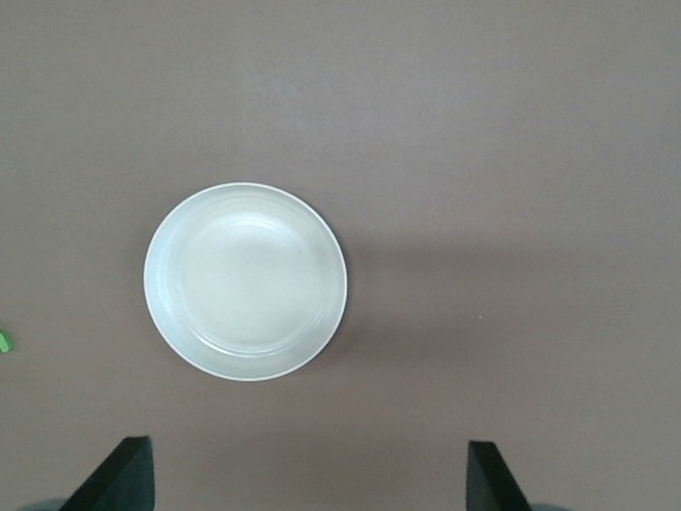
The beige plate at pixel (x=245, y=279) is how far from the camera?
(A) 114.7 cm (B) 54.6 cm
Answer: B
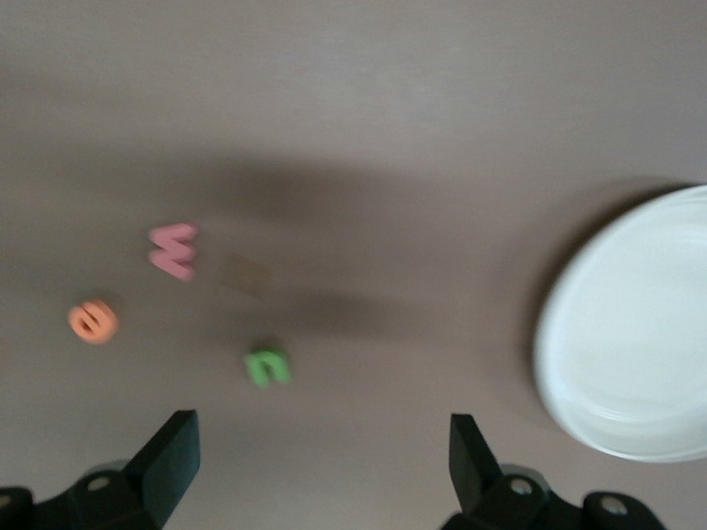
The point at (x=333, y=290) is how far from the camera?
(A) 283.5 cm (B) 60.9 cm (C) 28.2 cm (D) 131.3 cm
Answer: C
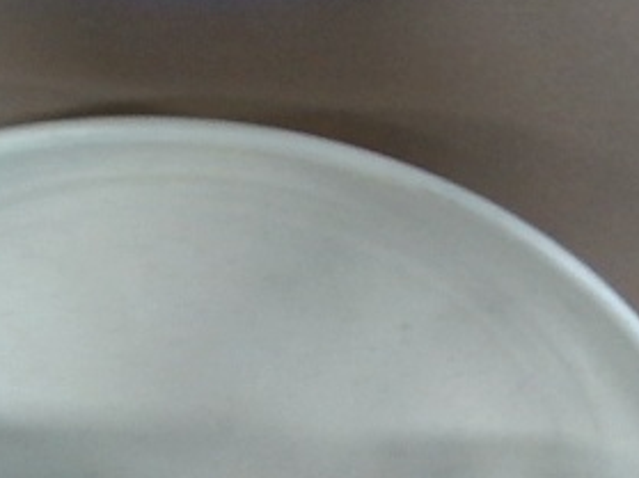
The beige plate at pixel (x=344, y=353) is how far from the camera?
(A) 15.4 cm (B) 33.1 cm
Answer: A
